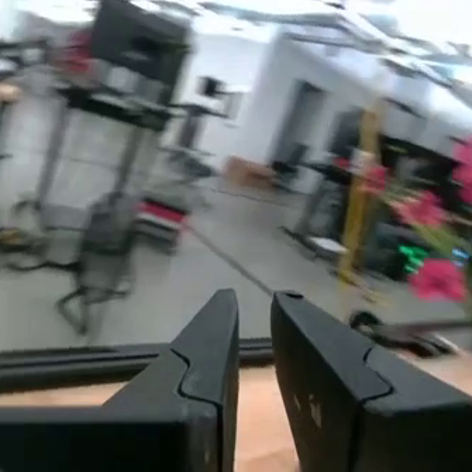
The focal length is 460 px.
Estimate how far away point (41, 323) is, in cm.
184.0
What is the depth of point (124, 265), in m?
2.347
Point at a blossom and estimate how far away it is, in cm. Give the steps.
Pixel: (437, 281)
Edges: (437, 298), (438, 260)
Size in pixels = √((438 − 437)² + (298 − 260)²) = 38 px
Real size ≈ 2.9 cm
Depth = focal length × real size / size in pixels = 460 × 2.9 / 38 = 35.1 cm
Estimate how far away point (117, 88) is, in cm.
259.3
